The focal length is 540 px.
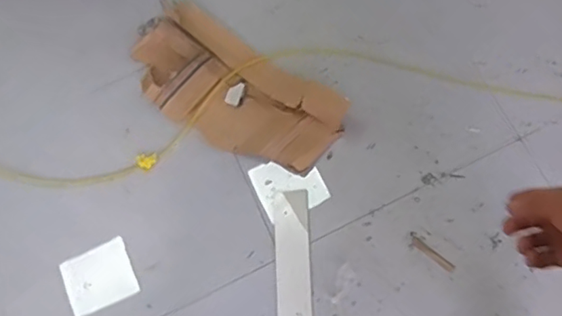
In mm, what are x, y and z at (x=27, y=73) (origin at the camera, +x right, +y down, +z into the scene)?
(-783, -256, 1993)

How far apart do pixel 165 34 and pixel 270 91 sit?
41.8 cm

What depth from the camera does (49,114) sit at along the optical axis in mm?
1929

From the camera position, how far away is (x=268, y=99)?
1.744 m

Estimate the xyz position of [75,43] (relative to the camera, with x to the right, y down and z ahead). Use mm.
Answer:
(-643, -360, 2011)

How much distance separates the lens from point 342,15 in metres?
1.927

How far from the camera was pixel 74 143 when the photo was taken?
6.182ft

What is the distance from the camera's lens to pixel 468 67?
1735mm

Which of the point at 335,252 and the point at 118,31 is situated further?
the point at 118,31

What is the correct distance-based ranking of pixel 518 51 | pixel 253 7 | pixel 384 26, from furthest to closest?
pixel 253 7, pixel 384 26, pixel 518 51

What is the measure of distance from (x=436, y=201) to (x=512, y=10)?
66.7cm

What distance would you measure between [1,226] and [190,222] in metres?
0.584

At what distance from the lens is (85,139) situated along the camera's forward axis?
1.880 m

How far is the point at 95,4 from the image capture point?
206.1 cm

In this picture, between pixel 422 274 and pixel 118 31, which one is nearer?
pixel 422 274

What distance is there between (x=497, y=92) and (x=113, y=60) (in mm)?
1237

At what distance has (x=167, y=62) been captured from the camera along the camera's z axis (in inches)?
74.15

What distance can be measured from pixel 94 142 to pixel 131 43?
0.355m

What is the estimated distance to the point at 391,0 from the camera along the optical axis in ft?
5.984

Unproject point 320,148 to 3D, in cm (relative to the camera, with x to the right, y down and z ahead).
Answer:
(12.6, -2.6, 164.2)

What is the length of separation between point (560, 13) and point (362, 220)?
0.902 meters

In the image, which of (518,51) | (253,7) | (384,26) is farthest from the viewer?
(253,7)

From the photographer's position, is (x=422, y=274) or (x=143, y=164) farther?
(x=143, y=164)
